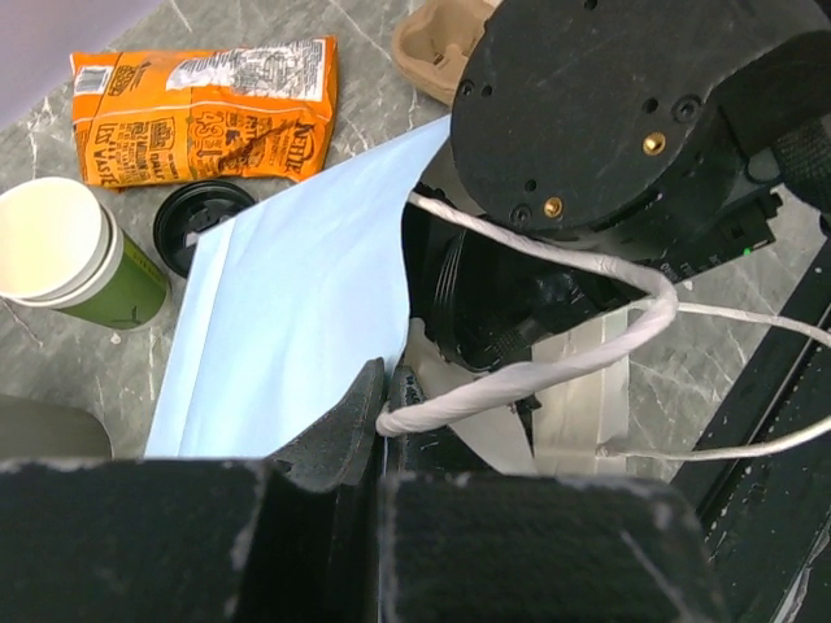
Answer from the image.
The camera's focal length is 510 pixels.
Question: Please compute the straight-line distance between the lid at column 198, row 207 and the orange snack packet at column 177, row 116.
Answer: 92 mm.

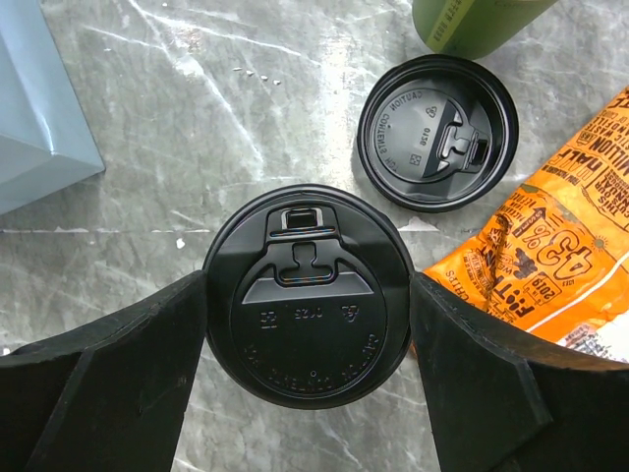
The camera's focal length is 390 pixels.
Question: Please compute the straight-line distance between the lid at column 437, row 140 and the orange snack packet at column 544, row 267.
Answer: 98 mm.

